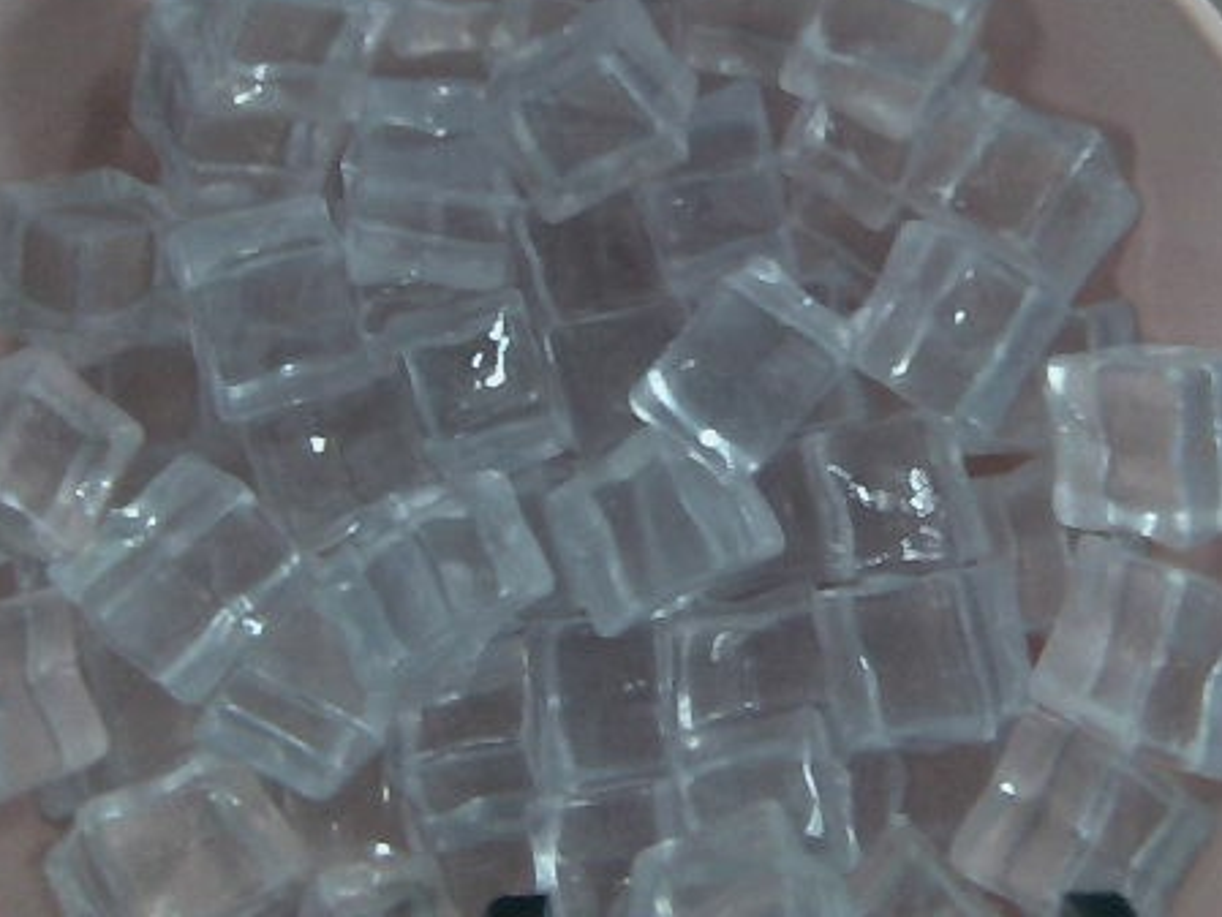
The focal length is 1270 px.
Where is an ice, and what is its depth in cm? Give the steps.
Pixel: (1160, 657)
Edge pixels: (1127, 746), (1192, 573)
Span in pixels = √((1192 − 1127)² + (746 − 573)²) = 185 px
Physical span ≈ 2.4 cm
Depth = focal length × physical span ÷ span in pixels = 1270 × 2.4 ÷ 185 = 16.5 cm
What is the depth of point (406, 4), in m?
0.17
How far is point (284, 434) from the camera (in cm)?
17.6
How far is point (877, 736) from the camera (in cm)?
17.5
